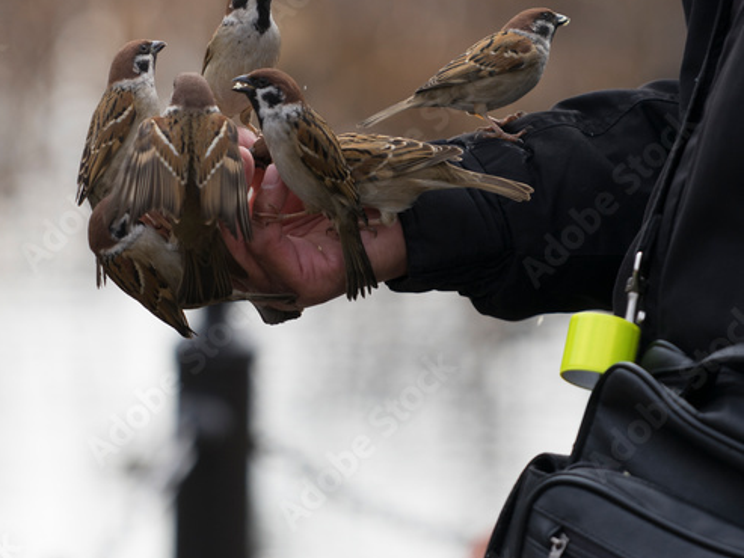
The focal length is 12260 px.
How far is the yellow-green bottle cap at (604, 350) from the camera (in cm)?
627.4
